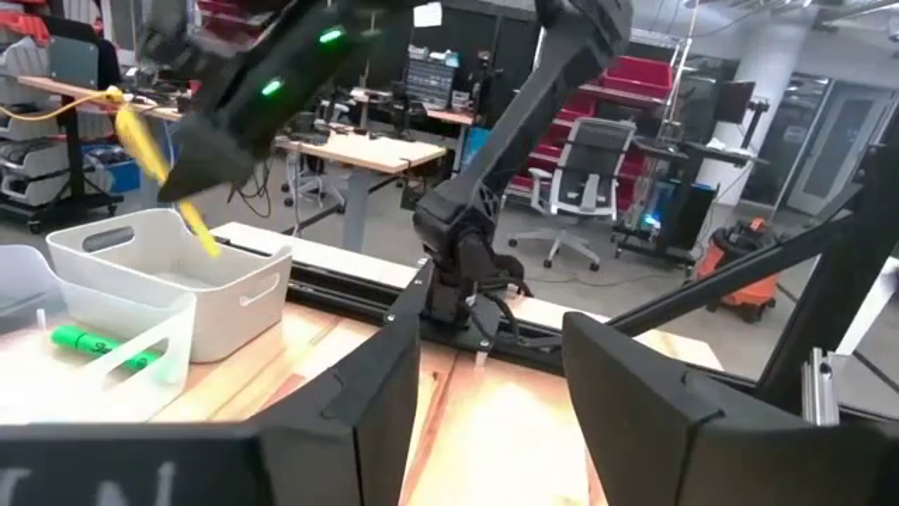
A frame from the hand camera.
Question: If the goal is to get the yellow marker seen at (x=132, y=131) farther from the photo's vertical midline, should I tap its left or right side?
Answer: Right

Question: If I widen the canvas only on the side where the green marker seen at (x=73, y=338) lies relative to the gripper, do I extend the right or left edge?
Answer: Left

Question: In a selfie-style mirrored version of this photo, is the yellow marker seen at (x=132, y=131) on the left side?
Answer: No

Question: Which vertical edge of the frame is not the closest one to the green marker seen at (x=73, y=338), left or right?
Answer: Right

